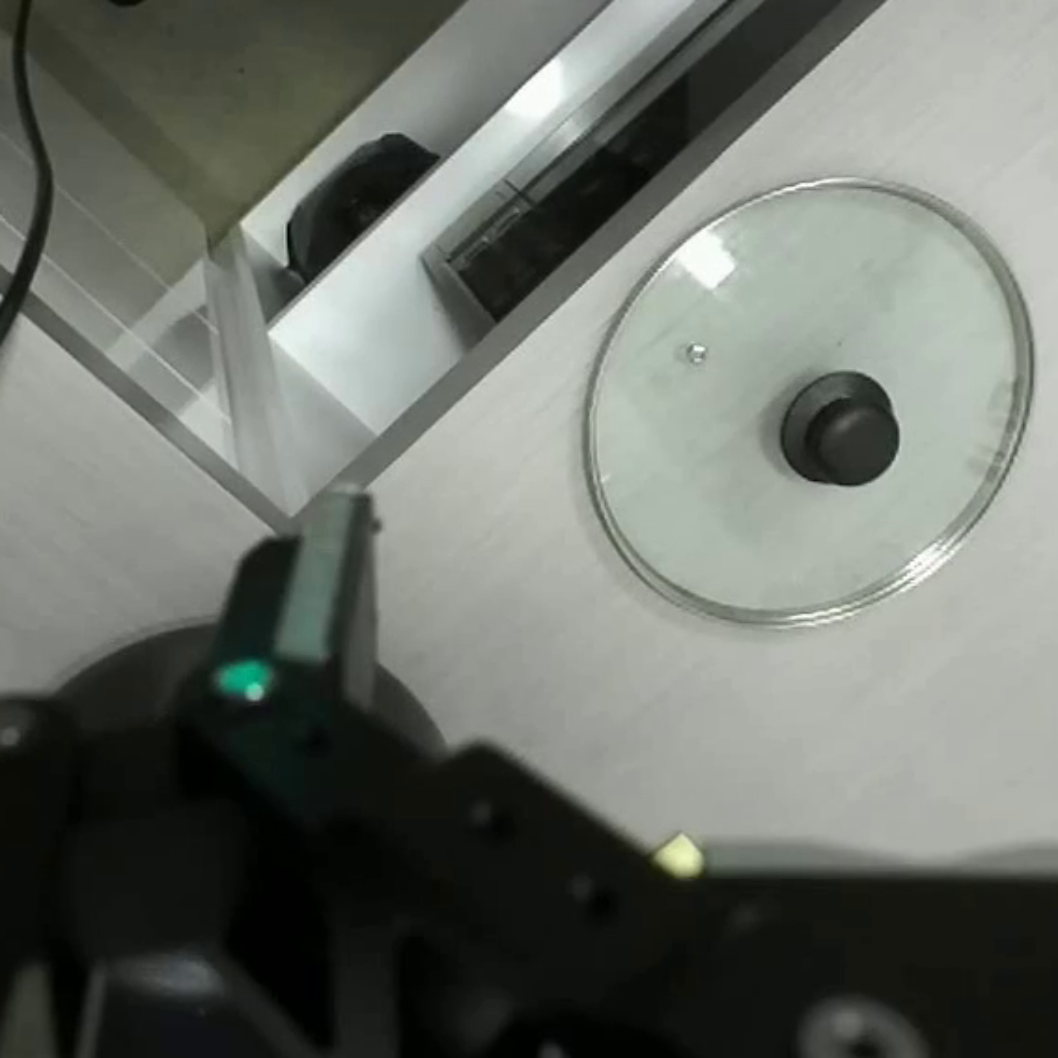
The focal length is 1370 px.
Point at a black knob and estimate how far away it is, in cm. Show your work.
Position in the image: (835, 420)
Edges: (784, 418), (900, 437)
Size in the image = √((900 - 784)² + (437 - 418)²) = 118 px
Actual size ≈ 5.9 cm
Depth = focal length × actual size / size in the image = 1370 × 5.9 / 118 = 68.5 cm
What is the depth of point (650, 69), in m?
1.093
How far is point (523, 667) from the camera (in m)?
0.749
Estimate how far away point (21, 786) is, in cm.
10.0
